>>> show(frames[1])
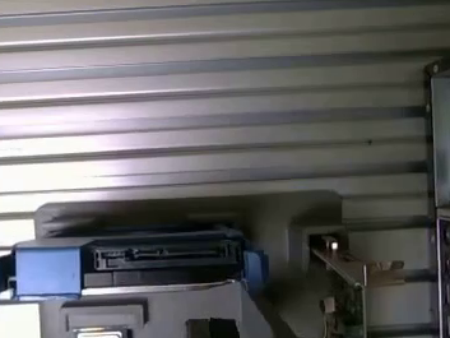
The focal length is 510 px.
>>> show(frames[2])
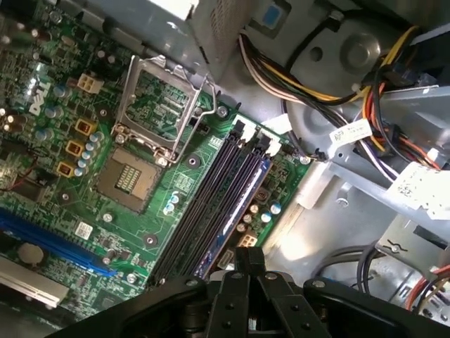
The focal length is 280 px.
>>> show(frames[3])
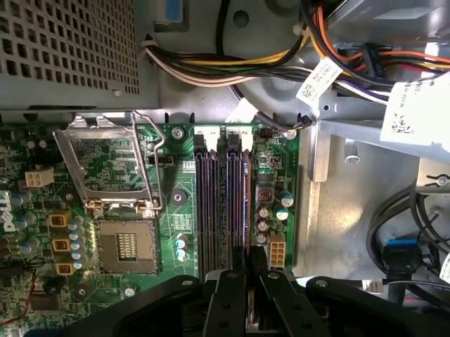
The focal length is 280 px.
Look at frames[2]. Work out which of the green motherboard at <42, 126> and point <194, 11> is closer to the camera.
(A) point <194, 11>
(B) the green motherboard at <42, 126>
A
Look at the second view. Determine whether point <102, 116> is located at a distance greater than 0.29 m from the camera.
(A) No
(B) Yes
A
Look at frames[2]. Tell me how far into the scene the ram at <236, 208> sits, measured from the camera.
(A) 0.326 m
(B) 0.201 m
B
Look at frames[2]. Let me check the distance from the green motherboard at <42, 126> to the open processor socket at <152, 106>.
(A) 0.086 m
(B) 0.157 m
A
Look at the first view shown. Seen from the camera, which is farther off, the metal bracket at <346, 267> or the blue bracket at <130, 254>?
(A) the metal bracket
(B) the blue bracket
A
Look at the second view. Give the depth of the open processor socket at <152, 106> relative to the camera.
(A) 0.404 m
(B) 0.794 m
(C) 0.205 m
C
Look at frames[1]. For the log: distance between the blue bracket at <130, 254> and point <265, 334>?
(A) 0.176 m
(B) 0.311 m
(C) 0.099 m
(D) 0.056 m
C
